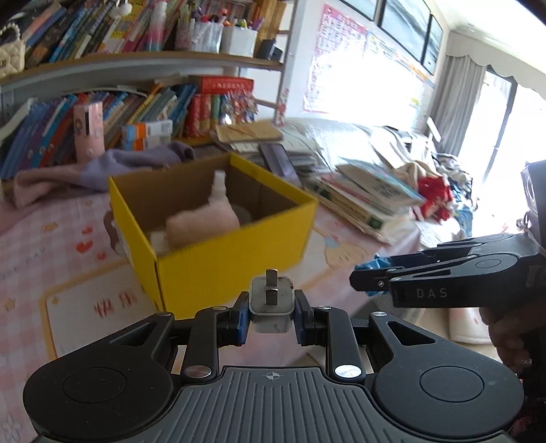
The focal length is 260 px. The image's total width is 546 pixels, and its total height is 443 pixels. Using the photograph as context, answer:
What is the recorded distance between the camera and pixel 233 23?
1.935 feet

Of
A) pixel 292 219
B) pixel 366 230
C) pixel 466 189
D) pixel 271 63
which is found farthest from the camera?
pixel 466 189

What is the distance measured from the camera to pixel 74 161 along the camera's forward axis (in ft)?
1.827

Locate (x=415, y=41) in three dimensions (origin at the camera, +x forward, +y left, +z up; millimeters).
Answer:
(1698, -1336, 1746)

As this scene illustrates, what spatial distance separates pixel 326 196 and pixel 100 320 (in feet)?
1.813

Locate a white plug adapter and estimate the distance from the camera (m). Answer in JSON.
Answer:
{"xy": [271, 303], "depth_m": 0.120}

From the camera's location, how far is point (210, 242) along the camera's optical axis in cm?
24.8

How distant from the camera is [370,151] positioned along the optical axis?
1515mm

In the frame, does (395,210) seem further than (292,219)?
Yes

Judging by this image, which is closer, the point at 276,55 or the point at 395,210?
the point at 395,210

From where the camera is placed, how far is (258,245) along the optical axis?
1.017ft

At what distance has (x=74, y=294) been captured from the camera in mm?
275

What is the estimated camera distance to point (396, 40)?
153.9cm

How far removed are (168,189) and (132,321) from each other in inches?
9.16

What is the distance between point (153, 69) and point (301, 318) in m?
0.915

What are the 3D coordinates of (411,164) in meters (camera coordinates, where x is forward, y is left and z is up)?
(1.516, -0.927, 0.392)

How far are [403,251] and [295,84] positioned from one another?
1.084 m

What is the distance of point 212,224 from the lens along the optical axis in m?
0.334
